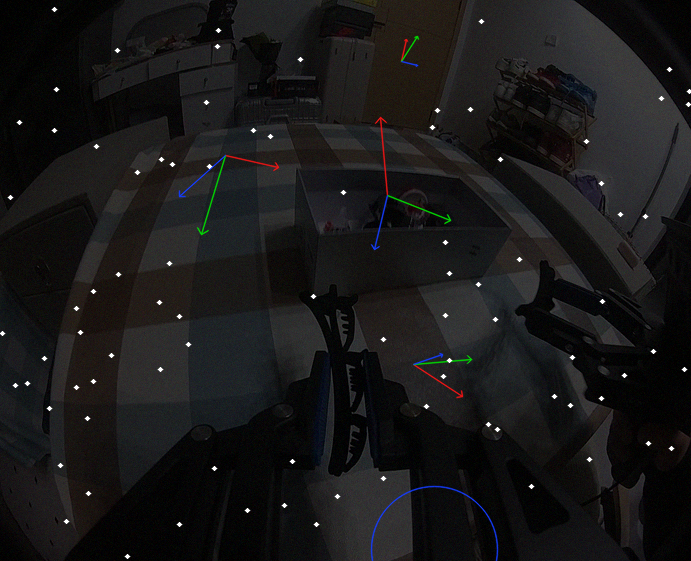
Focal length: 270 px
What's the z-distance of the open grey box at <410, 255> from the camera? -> 0.193m
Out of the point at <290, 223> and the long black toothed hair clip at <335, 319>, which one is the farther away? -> the point at <290, 223>
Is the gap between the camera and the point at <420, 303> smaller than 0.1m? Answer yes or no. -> no
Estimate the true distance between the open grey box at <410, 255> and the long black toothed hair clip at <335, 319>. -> 0.094m
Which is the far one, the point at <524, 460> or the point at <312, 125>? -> the point at <312, 125>
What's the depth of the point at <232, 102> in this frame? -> 1.170m
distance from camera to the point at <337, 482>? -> 0.126m
